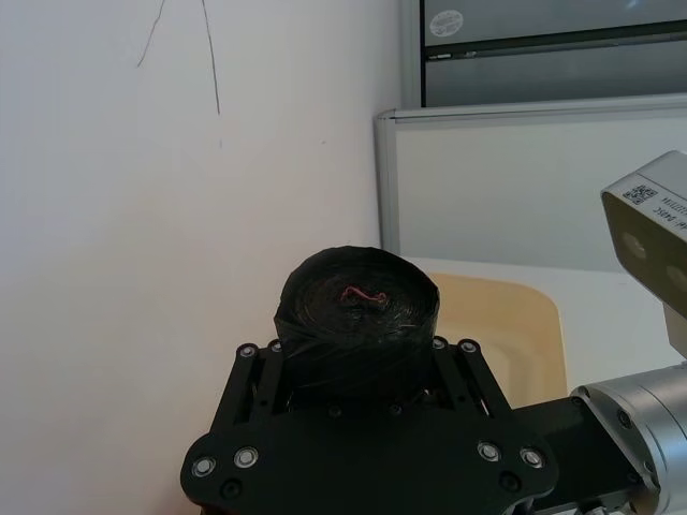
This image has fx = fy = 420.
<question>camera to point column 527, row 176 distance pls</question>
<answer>62.4 cm</answer>
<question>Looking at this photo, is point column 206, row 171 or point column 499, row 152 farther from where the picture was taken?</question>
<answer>point column 499, row 152</answer>
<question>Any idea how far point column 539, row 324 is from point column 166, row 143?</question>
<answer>37.3 cm</answer>
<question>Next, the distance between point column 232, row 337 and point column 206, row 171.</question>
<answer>14.8 cm</answer>
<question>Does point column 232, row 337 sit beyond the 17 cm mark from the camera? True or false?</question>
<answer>true</answer>
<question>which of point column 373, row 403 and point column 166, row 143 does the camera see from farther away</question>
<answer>point column 166, row 143</answer>
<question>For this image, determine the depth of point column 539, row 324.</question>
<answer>42.3 cm</answer>
